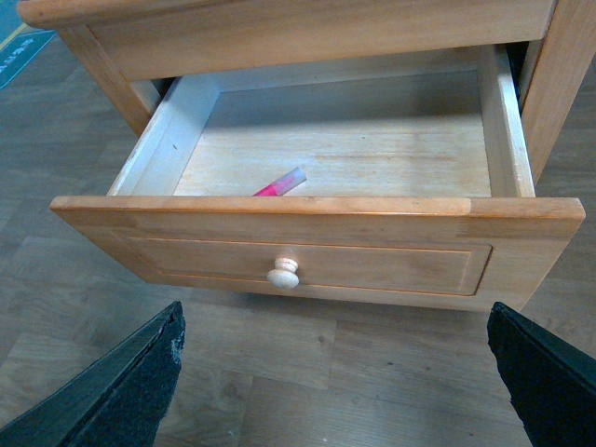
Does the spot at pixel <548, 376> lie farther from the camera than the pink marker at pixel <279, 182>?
no

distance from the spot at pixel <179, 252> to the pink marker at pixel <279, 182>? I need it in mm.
As the crow flies, the spot at pixel <179, 252> to the pink marker at pixel <279, 182> is 130 mm.

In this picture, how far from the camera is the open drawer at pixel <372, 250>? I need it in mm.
The open drawer at pixel <372, 250> sits 256 mm from the camera.

